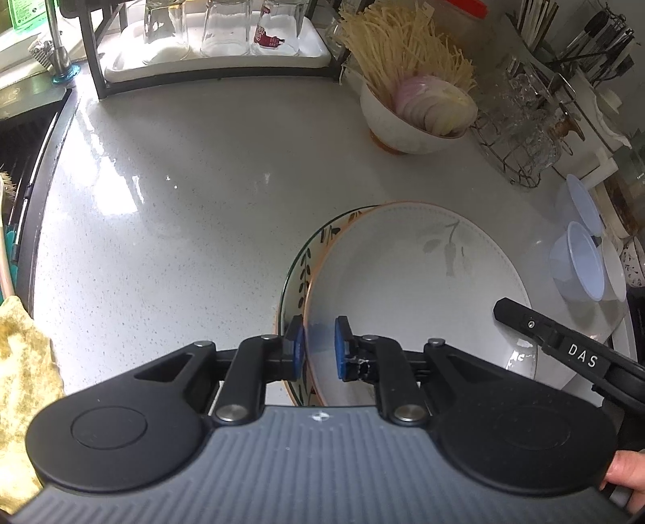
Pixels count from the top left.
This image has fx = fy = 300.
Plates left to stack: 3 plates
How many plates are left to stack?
There are 3 plates left to stack.
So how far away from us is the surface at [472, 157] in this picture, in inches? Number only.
14.1
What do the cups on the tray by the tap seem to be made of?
Clear glass
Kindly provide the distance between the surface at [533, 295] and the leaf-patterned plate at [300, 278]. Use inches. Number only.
11.8
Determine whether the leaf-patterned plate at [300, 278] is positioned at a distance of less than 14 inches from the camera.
yep
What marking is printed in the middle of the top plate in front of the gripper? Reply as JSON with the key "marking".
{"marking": "grey plant sprig"}
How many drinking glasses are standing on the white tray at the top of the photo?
There are three glasses on the white tray.
